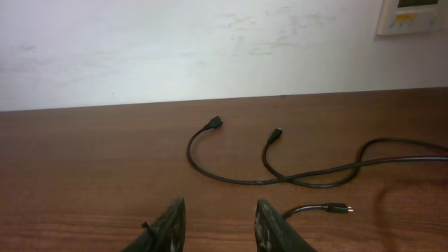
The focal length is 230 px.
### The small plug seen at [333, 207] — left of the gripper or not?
no

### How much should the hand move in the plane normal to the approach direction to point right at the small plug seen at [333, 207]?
It's 0.140 meters to the right and 0.141 meters down.

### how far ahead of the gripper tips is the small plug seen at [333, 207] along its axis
Looks like 0.146 meters.

